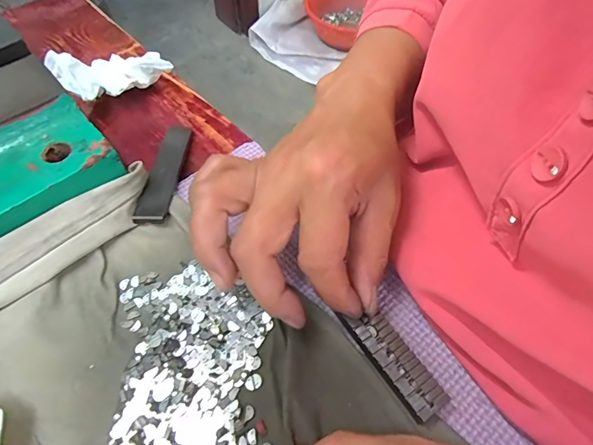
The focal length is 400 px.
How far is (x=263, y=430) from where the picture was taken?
187 millimetres

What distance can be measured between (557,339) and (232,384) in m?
0.140

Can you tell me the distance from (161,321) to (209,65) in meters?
1.425

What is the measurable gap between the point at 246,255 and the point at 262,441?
86 millimetres

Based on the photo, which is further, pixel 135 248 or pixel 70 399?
pixel 135 248

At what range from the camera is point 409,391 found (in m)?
0.189

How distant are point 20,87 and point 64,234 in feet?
0.302

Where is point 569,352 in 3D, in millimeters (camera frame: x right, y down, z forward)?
(97, 46, 143)

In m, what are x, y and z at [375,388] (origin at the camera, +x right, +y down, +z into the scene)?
(0.039, 0.083, 0.201)

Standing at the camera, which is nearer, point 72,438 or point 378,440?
point 378,440

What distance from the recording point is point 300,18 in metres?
1.599

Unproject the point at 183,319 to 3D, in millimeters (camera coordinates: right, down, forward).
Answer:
(-59, 51, 212)

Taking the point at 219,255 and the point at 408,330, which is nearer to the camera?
the point at 219,255

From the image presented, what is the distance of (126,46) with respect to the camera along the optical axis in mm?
364

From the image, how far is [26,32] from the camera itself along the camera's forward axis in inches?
14.21

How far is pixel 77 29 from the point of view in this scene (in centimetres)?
37.3

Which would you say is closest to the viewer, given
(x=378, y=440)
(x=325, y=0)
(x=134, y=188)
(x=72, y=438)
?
(x=378, y=440)

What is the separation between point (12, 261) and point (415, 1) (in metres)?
0.297

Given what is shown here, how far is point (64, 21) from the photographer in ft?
1.245

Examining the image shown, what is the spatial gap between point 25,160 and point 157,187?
7.0 cm

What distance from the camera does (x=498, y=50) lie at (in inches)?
6.35

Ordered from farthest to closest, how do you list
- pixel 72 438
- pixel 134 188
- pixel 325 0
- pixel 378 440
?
pixel 325 0, pixel 134 188, pixel 72 438, pixel 378 440

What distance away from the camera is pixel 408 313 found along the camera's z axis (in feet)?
0.731
